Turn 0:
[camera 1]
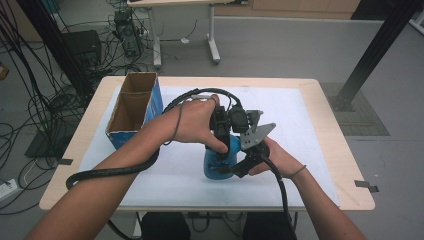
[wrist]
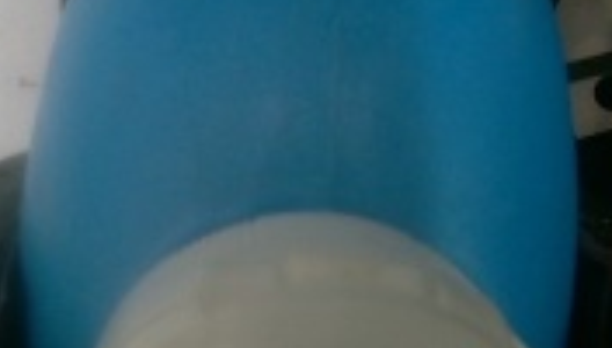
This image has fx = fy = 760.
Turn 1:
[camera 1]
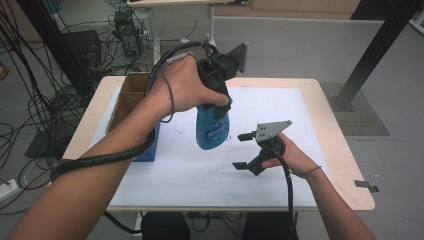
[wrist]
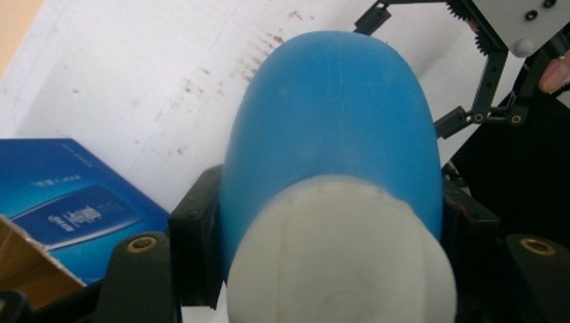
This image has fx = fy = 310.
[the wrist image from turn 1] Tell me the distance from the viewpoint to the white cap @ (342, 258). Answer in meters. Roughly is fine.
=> 0.06 meters
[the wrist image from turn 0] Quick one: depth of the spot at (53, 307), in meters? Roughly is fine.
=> 0.08 meters
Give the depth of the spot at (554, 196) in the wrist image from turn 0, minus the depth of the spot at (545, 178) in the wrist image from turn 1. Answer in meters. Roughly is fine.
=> -0.36 meters
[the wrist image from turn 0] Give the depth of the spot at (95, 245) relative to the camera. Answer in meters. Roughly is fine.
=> 0.07 meters
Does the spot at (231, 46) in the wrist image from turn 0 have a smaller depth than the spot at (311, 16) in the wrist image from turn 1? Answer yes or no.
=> yes
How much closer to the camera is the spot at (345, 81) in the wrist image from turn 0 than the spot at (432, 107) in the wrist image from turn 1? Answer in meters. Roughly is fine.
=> 0.31 meters
